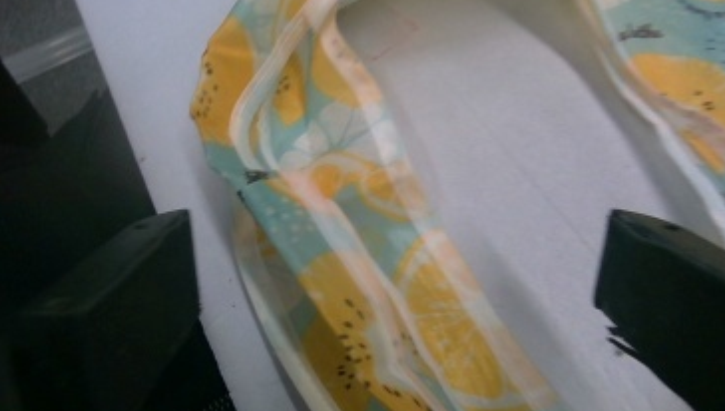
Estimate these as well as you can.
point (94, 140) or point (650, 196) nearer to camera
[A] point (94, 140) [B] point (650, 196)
[B] point (650, 196)
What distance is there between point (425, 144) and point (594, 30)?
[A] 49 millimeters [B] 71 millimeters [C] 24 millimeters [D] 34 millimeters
[B] 71 millimeters
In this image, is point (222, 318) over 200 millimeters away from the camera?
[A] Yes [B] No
[B] No
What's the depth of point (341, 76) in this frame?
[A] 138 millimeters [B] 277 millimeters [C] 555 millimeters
[A] 138 millimeters
